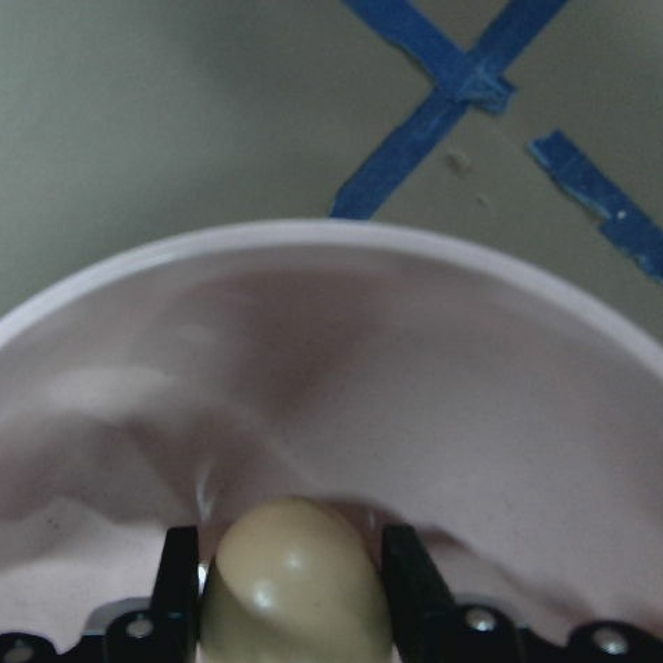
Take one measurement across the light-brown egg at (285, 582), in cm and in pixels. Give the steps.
Physical span ≈ 3.6 cm
Endpoints: (209, 582), (380, 582)
Span in pixels = 380 − 209 = 171 px
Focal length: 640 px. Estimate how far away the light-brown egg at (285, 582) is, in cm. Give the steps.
Depth = focal length × physical span / span in pixels = 640 × 3.6 / 171 = 13.5 cm
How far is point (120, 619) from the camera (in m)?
0.113
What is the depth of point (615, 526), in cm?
14.3
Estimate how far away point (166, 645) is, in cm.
10.7
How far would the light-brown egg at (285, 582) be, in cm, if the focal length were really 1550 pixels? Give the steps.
Depth = focal length × physical span / span in pixels = 1550 × 3.6 / 171 = 32.6 cm
